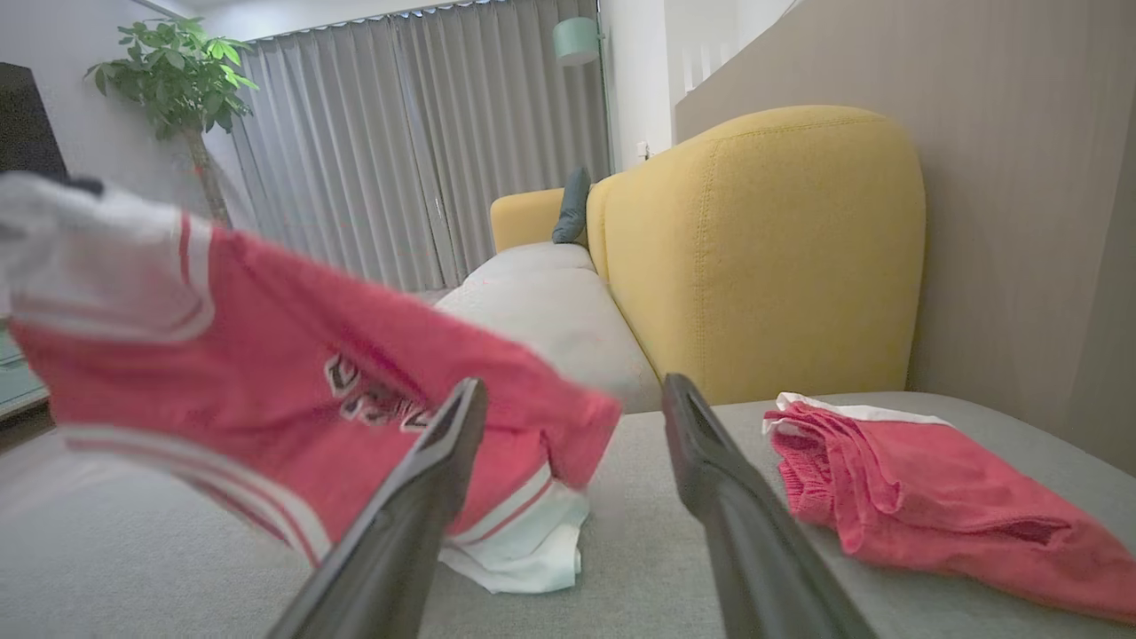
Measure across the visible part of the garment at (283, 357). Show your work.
Real span ≈ 14.5 cm
Edge pixels: (222, 504), (323, 265)
Apparent span = √((323 − 222)² + (504 − 265)²) = 259 px
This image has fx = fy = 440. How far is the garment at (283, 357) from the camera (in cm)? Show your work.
Distance from the camera = focal length × real span / apparent span = 440 × 14.5 / 259 = 24.6 cm
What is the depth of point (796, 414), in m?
0.323
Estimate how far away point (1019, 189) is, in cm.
42.3
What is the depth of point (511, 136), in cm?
348.7
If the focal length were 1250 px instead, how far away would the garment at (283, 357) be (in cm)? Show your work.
Distance from the camera = focal length × real span / apparent span = 1250 × 14.5 / 259 = 70.0 cm
